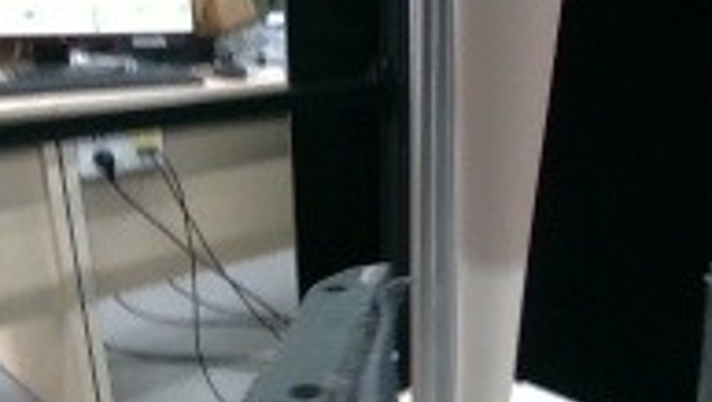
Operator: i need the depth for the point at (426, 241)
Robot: 0.20 m.
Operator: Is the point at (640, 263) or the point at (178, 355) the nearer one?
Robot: The point at (640, 263).
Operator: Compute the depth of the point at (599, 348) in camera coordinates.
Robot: 1.34 m.
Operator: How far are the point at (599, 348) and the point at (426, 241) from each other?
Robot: 1.24 m.
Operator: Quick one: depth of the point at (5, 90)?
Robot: 1.63 m.
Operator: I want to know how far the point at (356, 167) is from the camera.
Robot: 1.52 m.
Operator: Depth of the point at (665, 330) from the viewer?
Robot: 1.24 m.
